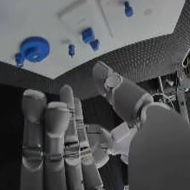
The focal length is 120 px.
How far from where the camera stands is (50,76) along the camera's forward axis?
37.0cm

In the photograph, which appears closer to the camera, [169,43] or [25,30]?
[25,30]

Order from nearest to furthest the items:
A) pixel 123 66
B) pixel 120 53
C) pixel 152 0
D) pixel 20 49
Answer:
pixel 152 0 < pixel 20 49 < pixel 120 53 < pixel 123 66

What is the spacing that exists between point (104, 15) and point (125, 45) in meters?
0.133

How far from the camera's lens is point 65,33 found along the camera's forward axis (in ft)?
0.725

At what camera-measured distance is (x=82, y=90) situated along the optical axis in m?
0.619

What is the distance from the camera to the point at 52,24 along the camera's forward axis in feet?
0.628

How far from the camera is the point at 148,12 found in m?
0.195

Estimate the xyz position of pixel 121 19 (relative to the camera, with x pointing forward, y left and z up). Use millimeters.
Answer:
(211, -48, 120)

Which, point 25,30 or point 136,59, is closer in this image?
point 25,30

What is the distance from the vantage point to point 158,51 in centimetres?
36.1

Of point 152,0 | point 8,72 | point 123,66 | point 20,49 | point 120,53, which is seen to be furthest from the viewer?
point 123,66

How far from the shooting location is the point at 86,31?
0.217 metres

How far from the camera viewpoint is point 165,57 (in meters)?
0.405

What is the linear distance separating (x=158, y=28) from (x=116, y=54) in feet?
0.444

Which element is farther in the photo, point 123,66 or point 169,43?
point 123,66

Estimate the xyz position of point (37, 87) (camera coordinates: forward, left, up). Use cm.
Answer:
(41.9, 21.7, 3.0)

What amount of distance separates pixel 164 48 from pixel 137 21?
0.186 m

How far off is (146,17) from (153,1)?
4.0cm

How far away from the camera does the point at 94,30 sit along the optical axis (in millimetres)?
230

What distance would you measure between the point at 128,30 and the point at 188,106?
1.290 m

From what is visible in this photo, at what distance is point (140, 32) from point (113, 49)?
0.086m

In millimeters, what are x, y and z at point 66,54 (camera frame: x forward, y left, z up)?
(287, 72, 83)
